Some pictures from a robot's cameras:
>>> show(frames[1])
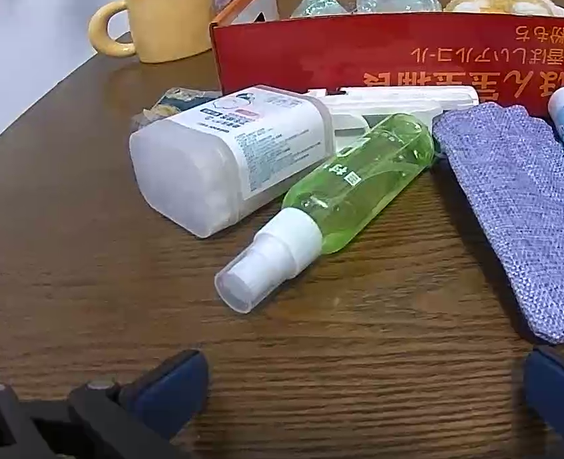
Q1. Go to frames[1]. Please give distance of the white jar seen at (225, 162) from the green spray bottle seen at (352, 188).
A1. 54 millimeters

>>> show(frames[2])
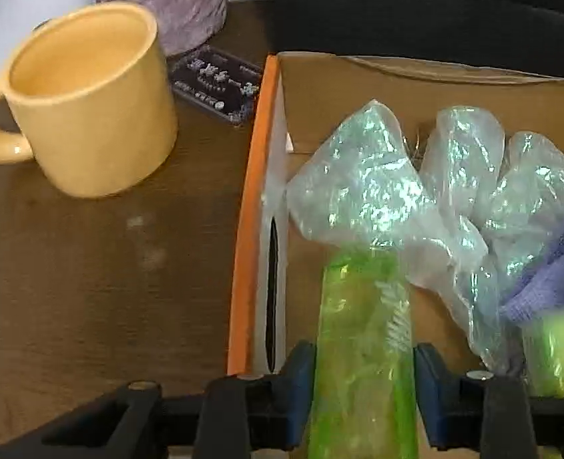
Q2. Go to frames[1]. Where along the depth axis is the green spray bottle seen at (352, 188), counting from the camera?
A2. 198 millimeters

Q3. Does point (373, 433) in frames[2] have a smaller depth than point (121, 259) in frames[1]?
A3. yes

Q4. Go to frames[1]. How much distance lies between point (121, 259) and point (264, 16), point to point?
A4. 278 millimeters

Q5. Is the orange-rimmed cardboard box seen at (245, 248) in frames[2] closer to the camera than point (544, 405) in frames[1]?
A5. no

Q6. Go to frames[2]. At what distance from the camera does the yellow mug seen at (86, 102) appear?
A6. 228 millimeters

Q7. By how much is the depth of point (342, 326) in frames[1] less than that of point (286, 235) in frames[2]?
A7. 77 millimeters

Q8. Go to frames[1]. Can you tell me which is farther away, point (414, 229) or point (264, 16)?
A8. point (264, 16)

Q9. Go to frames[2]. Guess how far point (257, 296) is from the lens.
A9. 170 millimeters

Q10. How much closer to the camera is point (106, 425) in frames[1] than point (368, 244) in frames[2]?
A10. 145 millimeters

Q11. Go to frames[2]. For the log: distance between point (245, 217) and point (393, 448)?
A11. 96 millimeters

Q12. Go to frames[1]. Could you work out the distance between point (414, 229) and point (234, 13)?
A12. 209 millimeters

